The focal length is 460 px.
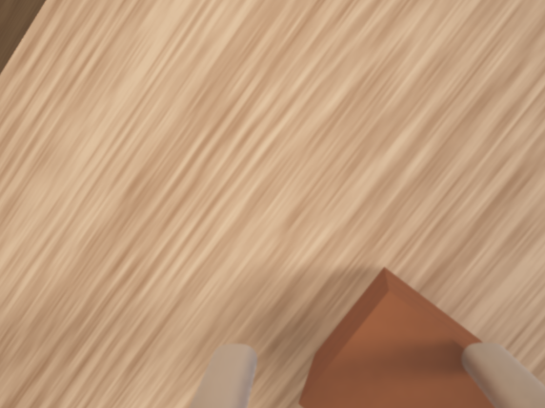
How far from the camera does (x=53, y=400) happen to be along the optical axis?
0.227 metres

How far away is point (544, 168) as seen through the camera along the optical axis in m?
0.180

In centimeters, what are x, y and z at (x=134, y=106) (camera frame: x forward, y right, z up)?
(21.5, -6.3, 4.5)

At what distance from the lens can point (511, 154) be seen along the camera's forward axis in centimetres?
18.3

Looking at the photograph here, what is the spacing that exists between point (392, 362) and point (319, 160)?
0.289ft

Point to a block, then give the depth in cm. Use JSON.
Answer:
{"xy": [395, 367], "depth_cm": 14.7}

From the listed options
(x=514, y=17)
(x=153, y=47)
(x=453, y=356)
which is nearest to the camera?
(x=453, y=356)

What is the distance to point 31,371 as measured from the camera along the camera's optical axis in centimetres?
23.0

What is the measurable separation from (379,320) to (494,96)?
103mm

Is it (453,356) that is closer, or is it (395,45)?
(453,356)

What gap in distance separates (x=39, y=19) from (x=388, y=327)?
0.210 metres

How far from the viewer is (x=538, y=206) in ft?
0.594

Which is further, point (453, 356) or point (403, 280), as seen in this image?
point (403, 280)

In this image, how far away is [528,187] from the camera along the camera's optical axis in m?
0.182

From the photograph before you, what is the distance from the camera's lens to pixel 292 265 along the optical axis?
202mm

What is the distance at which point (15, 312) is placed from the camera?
23.1cm

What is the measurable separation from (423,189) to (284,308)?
0.078 meters

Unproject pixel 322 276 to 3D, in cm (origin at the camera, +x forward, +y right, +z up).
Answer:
(19.9, 2.2, -3.1)
